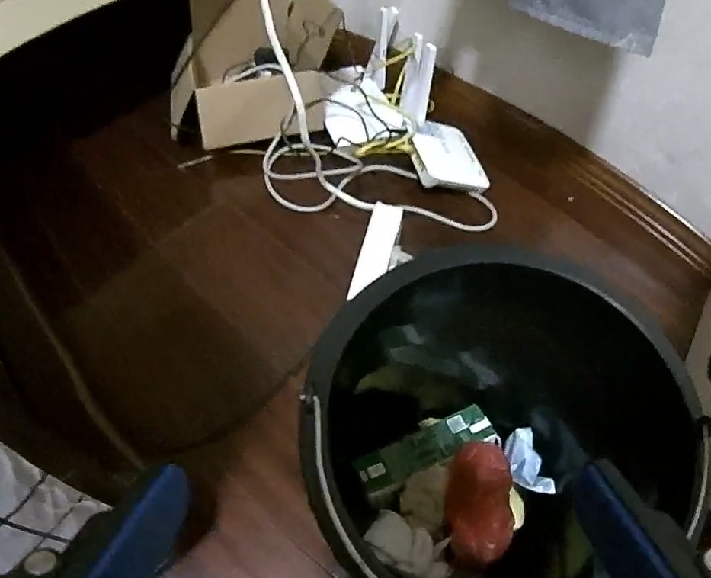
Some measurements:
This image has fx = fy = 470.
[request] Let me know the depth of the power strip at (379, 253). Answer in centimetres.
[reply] I'd say 51.8 cm.
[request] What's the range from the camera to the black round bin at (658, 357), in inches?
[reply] Close to 10.3 in.
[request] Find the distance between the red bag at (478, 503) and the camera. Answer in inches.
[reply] Depth: 12.9 in.
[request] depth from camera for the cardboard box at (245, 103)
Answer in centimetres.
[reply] The depth is 65.9 cm.
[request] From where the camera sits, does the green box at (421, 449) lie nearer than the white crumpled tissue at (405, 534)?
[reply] no
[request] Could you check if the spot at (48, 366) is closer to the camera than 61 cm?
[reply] yes
